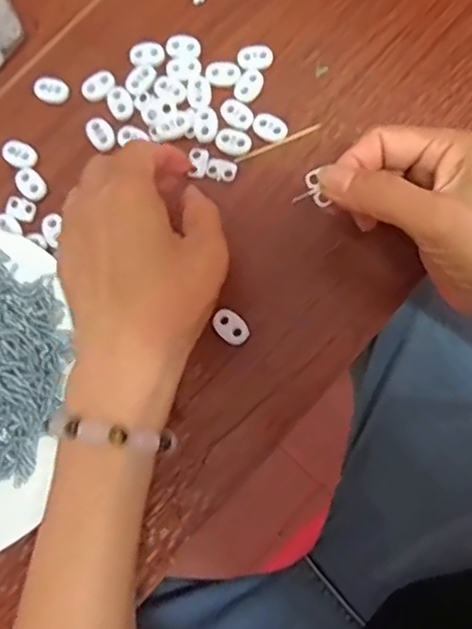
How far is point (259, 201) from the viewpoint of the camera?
0.381m

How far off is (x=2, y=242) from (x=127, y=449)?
0.176 metres

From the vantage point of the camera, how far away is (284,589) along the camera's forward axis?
46.7 cm

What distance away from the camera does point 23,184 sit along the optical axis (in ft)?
1.278

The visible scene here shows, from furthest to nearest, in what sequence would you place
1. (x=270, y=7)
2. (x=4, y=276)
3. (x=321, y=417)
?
(x=321, y=417), (x=270, y=7), (x=4, y=276)

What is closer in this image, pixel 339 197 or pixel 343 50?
pixel 339 197

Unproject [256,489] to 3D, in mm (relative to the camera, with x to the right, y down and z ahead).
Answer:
(28, 236, 850)

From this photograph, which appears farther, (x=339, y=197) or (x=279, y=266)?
(x=279, y=266)

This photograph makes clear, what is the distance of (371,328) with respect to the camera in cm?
37.9

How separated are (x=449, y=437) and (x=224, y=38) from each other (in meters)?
0.332

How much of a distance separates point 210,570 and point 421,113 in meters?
0.656

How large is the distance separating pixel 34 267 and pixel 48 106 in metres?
0.113

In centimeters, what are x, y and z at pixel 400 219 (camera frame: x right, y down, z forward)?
(7.7, -4.4, 28.4)

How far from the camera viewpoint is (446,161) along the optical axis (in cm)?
29.6

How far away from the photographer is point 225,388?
0.364 meters

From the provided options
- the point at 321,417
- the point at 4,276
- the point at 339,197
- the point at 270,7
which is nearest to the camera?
the point at 339,197

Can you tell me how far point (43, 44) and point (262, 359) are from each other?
0.843 feet

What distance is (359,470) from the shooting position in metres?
0.495

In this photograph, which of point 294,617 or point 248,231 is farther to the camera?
point 294,617

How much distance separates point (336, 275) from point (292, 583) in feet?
0.790

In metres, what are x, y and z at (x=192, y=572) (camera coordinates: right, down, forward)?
(-0.056, 0.330, 0.820)

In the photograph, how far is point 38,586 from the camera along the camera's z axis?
0.883 feet

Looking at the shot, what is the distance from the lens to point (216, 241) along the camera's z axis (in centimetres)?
30.9
